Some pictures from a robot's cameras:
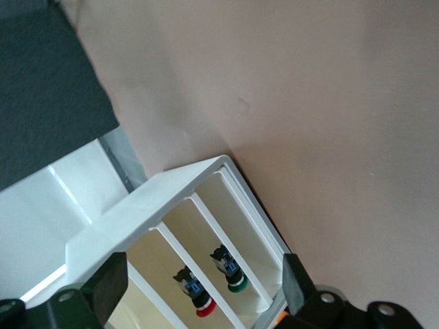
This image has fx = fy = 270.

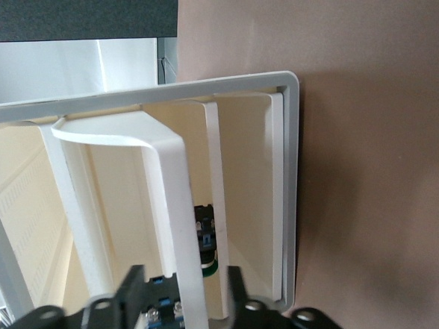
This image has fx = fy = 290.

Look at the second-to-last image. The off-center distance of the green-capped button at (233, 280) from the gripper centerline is 30 mm to the right.
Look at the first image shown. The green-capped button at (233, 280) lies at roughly 449 mm from the camera.
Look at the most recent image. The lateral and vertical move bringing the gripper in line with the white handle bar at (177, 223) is 1 mm to the left and 48 mm up.
